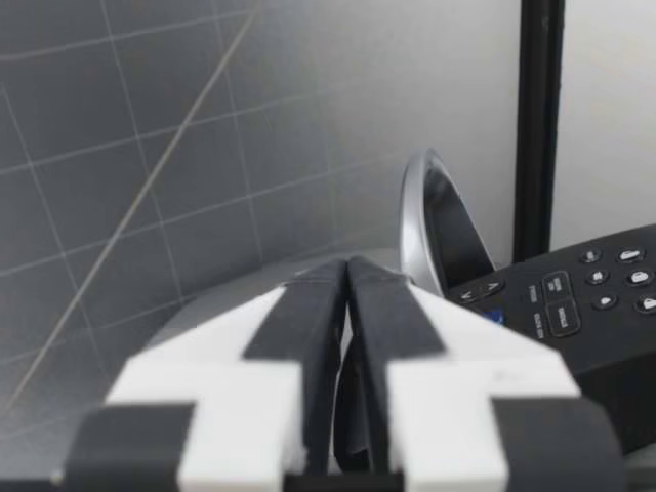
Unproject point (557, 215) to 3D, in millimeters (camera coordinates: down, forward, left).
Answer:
(-20, 481, -154)

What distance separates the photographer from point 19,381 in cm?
34.6

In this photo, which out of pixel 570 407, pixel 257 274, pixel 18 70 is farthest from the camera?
pixel 257 274

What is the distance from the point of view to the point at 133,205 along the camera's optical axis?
1.110ft

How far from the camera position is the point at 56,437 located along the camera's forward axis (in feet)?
1.214

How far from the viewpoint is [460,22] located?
0.389 metres

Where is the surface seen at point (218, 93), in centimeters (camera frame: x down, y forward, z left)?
(-7.6, 33.5, 6.6)

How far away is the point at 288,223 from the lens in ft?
1.279

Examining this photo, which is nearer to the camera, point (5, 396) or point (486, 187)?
point (5, 396)

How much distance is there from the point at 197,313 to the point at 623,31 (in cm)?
32.7

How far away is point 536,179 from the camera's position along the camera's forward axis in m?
0.455

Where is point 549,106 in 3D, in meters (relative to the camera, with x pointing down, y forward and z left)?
(-0.091, 0.433, -0.133)

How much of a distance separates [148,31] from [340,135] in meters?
0.123

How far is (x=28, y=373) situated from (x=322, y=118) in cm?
21.1

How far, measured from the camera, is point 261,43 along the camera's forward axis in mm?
334

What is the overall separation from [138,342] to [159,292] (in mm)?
32

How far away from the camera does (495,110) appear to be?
43.3cm

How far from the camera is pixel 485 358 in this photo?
0.068 m

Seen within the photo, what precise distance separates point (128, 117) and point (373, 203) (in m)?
0.162

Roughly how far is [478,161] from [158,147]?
21.6 cm

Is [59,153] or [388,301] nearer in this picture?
[388,301]

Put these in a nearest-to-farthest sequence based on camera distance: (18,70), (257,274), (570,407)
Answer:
(570,407) → (18,70) → (257,274)
